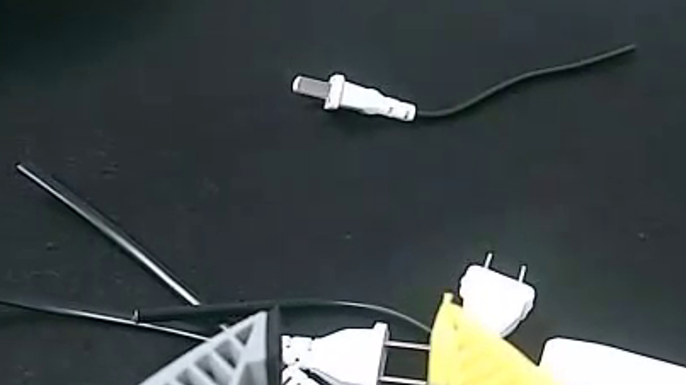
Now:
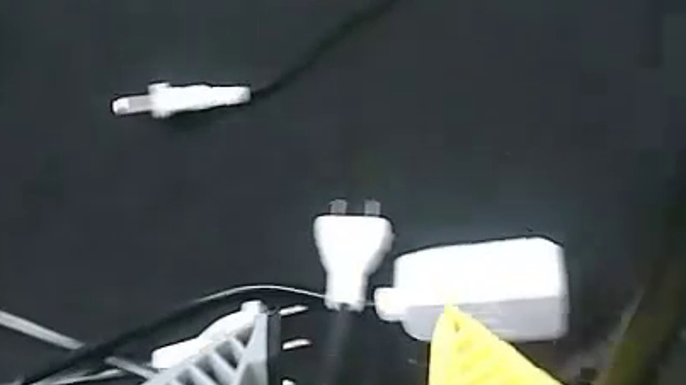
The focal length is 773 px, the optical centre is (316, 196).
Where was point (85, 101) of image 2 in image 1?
[256, 67]
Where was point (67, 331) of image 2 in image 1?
[189, 285]
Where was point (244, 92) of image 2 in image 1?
[410, 111]
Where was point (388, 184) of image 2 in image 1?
[548, 259]
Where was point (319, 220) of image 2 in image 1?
[470, 269]
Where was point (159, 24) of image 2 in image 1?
[348, 19]
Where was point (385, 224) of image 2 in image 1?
[530, 292]
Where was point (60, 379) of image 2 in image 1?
[172, 327]
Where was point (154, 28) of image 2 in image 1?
[343, 20]
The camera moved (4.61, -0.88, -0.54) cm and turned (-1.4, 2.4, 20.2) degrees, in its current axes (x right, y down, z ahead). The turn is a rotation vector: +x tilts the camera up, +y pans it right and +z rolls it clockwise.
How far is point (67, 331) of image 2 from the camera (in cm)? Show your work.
Same point in image 1: (189, 285)
Lens distortion: small
With the camera's turn undone = (189, 285) rotated by (1.4, -2.4, -20.2) degrees = (192, 311)
Disparity in x = 192 - 67 = 125 px
Pixels from centre = 192 - 316 = -124 px
Depth = (focal length × move right - pixels from centre × move ahead) / disparity = (773 × 4.61 - (-124) × (-0.54)) / 125 = (3563.53 - 66.96) / 125 = 3496.57 / 125 = 28.0 cm
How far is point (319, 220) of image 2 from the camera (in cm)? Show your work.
Same point in image 1: (470, 269)
Lens distortion: small
With the camera's turn undone = (470, 269) rotated by (1.4, -2.4, -20.2) degrees = (449, 198)
Disparity in x = 449 - 319 = 130 px
Pixels from centre = 449 - 316 = 133 px
Depth = (focal length × move right - pixels from centre × move ahead) / disparity = (773 × 4.61 - 133 × (-0.54)) / 130 = (3563.53 - (-71.82)) / 130 = 3635.35 / 130 = 28.0 cm
